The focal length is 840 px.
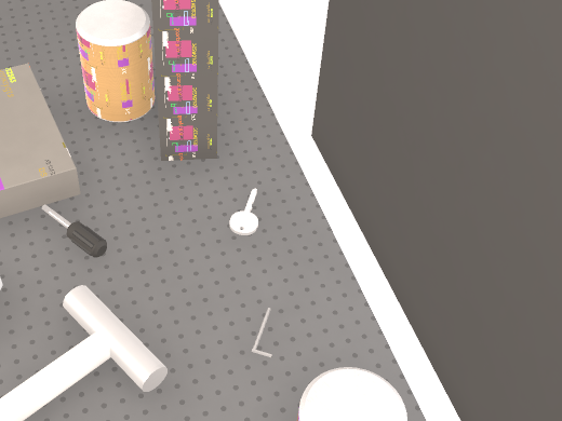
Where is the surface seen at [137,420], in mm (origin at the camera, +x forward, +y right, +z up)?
(677, -116, -170)

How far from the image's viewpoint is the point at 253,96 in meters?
0.941

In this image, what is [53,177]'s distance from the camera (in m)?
0.796

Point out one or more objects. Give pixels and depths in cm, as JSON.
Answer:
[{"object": "key", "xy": [245, 218], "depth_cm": 81.9}, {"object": "screwdriver", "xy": [81, 234], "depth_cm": 77.4}, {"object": "can", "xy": [116, 59], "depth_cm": 83.2}]

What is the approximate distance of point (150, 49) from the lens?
33.95 inches

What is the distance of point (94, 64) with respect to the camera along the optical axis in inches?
33.08

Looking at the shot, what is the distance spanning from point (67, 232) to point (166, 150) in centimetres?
13.9

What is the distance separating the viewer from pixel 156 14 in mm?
729

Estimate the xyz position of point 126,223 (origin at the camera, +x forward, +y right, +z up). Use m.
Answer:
(0.809, -0.149, -0.013)

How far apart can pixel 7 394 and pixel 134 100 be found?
1.138 ft

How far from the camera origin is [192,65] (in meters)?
0.777

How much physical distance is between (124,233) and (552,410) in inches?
27.87

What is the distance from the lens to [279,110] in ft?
6.530

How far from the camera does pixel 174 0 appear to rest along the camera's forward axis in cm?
72.1
